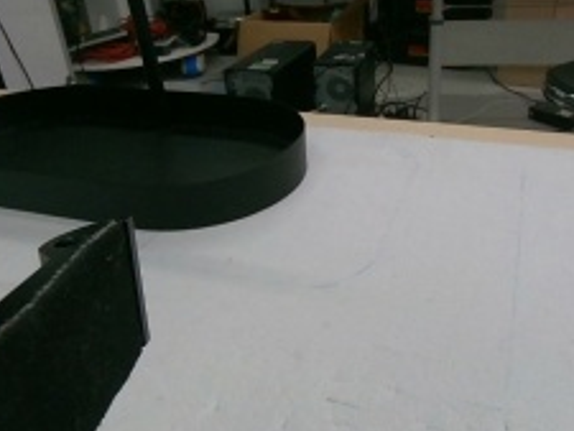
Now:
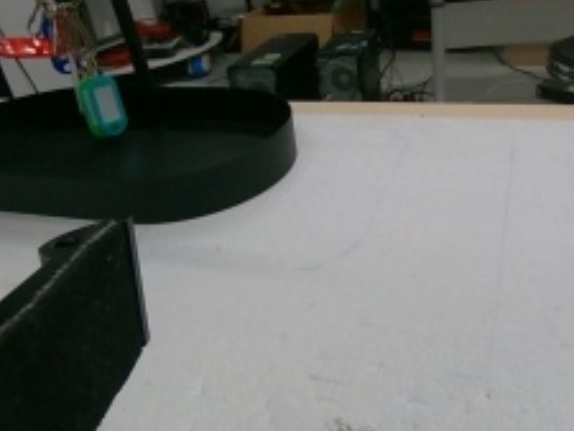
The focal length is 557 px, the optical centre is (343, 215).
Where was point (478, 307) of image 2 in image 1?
[494, 336]
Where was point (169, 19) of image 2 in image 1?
[166, 17]
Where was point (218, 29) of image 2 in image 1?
[214, 30]
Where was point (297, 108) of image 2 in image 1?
[309, 121]
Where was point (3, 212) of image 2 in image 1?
[6, 210]
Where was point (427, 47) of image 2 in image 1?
[423, 62]
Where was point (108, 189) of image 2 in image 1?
[118, 194]
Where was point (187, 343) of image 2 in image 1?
[200, 357]
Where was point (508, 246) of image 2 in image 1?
[522, 274]
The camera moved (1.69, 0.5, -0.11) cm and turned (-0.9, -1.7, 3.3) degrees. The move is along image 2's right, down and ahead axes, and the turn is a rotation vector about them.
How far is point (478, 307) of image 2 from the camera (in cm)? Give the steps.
Match in image 1: (494, 336)
Lens distortion: small
Corrected for the turn = (494, 336) rotated by (0.9, 1.7, -3.3) degrees = (518, 318)
Parallax in x = 518 − 478 = 40 px
Pixels from centre = 518 − 343 = 175 px
Depth = (focal length × move right − pixels from centre × move ahead) / parallax = (557 × 1.69 − 175 × (-0.11)) / 40 = (941.33 − (-19.25)) / 40 = 960.58 / 40 = 24.0 cm
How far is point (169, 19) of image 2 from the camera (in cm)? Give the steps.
Match in image 1: (166, 17)
Lens distortion: small
Corrected for the turn = (166, 17) rotated by (0.9, 1.7, -3.3) degrees = (172, 19)
Parallax in x = 172 − 169 = 3 px, too small to triangulate
Estimated depth ≈ 321.9 cm
